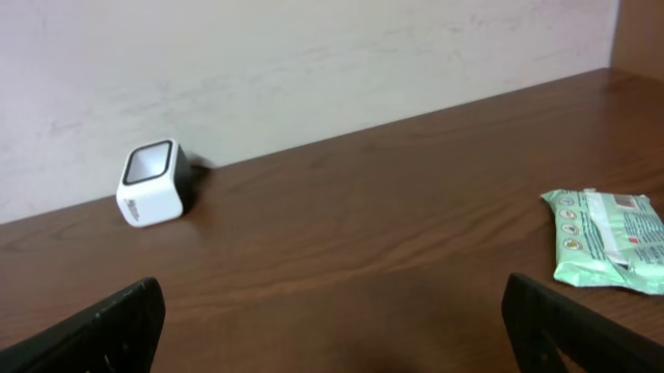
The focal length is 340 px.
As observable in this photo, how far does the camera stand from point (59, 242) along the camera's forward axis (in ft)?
1.758

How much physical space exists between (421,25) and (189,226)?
18.58 inches

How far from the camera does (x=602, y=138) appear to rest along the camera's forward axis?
41.4cm

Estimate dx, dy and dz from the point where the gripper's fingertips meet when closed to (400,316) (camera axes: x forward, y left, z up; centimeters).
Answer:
(18.0, -5.9, -7.3)

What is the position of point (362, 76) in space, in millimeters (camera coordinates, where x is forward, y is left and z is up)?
(568, -57, 184)

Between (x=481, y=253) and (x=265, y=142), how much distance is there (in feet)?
1.390

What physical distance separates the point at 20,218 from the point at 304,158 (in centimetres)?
58.1

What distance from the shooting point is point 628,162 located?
365 mm

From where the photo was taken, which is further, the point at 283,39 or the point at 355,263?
the point at 283,39

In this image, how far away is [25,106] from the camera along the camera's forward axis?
1.803ft

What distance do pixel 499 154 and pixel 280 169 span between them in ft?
1.078

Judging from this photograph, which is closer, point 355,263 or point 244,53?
point 355,263

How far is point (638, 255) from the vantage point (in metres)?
0.245

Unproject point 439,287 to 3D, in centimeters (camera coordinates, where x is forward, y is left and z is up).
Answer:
(28.9, -9.5, -8.8)

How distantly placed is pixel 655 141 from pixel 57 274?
0.772 metres

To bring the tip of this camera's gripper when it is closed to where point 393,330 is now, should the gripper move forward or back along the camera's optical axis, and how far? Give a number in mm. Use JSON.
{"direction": "forward", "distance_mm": 172}

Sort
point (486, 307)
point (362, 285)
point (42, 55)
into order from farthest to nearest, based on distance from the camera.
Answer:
point (42, 55) > point (362, 285) > point (486, 307)

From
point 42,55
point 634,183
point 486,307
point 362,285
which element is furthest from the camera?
point 42,55

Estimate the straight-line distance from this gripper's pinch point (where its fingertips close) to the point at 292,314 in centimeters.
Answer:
22.7

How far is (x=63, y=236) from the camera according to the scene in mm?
549

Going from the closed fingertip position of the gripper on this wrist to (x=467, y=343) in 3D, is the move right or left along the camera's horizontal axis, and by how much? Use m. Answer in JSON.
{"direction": "right", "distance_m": 0.101}

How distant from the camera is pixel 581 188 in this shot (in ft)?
1.144

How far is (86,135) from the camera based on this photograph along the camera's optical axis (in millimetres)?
582

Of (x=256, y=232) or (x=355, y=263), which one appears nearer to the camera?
(x=355, y=263)

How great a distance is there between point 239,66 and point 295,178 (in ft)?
0.678

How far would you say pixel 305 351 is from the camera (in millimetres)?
268

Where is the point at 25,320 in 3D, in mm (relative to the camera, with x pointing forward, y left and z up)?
(390, 355, -159)
